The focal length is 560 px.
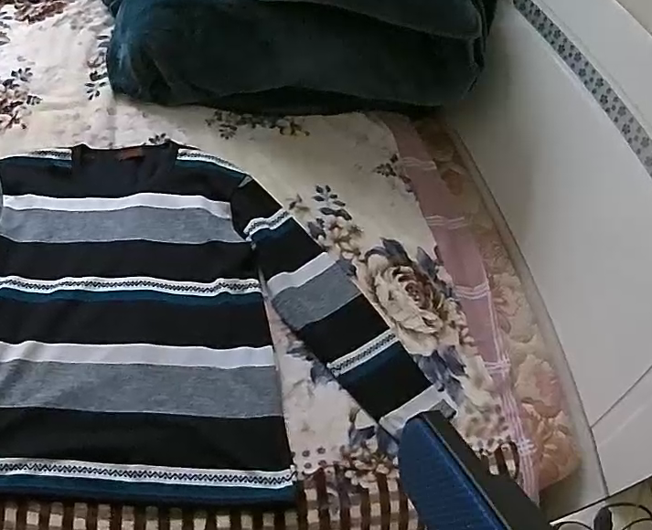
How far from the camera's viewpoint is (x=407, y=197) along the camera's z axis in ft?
3.523

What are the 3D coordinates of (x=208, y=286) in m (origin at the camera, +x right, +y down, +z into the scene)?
(-0.173, 0.032, 0.812)

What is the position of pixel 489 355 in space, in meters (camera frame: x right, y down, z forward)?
(0.286, 0.149, 0.917)

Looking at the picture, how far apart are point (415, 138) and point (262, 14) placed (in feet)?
1.409

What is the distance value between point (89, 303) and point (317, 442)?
0.379m

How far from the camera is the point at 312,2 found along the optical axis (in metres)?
0.925

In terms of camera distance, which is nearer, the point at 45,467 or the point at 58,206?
the point at 45,467

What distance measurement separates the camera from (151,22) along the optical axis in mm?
955

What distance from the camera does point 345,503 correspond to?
69.2cm

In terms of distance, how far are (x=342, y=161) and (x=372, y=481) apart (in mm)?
614

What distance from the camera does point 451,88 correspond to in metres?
1.058

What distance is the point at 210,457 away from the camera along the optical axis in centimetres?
66.9

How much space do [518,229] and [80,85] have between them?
94.8 cm

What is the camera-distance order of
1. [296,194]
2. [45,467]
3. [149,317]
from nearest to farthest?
1. [45,467]
2. [149,317]
3. [296,194]

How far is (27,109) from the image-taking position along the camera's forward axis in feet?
3.144

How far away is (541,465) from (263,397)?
0.489 meters

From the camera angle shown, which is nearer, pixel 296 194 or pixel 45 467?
pixel 45 467

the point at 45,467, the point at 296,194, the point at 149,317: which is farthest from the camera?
the point at 296,194

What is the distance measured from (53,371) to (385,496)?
482 mm

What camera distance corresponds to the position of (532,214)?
1059 mm

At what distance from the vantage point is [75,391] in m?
0.660

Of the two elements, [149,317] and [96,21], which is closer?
[149,317]

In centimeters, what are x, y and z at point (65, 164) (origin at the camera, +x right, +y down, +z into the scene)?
(-45.0, -17.8, 88.5)
